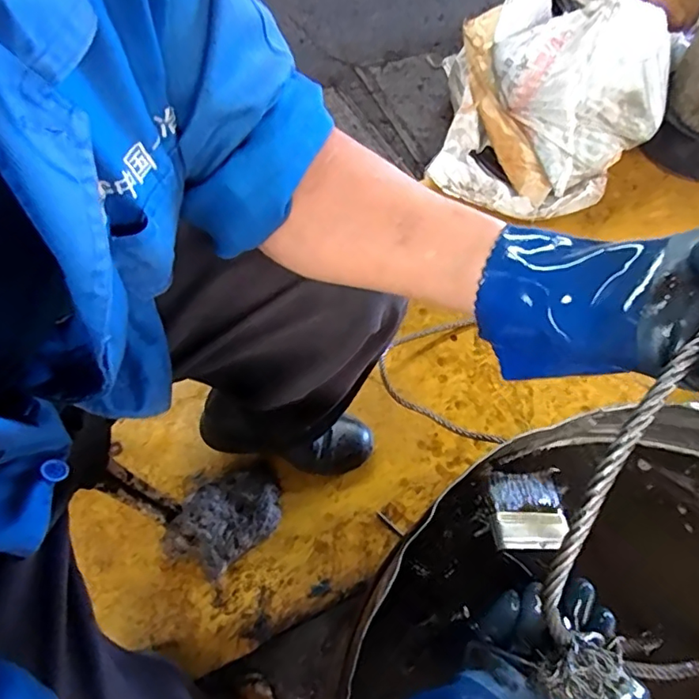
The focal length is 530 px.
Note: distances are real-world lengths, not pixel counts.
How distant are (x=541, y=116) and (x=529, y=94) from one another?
0.051 metres

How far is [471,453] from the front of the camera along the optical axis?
0.900m

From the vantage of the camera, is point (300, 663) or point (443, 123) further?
point (443, 123)

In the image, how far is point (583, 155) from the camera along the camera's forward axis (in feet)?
3.681

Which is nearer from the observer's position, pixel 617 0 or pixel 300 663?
pixel 300 663

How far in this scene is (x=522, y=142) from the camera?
112.2 centimetres

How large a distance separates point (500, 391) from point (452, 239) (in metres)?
0.651

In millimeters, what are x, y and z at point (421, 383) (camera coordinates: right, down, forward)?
(131, 62, 976)

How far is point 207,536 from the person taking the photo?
786mm

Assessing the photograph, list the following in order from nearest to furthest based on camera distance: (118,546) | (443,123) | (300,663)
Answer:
(300,663), (118,546), (443,123)

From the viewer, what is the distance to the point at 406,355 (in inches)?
39.18

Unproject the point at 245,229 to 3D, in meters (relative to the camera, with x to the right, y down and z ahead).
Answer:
(-0.070, -0.081, 0.361)

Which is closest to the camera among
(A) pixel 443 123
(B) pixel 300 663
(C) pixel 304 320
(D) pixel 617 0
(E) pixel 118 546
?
(C) pixel 304 320

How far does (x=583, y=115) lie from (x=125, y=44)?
1.064 metres

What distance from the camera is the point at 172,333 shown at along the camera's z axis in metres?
0.454

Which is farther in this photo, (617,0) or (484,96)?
(484,96)

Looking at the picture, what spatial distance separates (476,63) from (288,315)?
93.1cm

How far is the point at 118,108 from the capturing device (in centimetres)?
27.8

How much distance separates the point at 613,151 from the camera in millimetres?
1129

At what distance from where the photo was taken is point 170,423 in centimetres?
91.9

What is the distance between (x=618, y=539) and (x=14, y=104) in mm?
568

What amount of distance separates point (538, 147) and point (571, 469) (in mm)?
812

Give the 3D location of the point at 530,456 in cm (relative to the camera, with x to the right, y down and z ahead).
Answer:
(18.5, 11.0, 54.4)
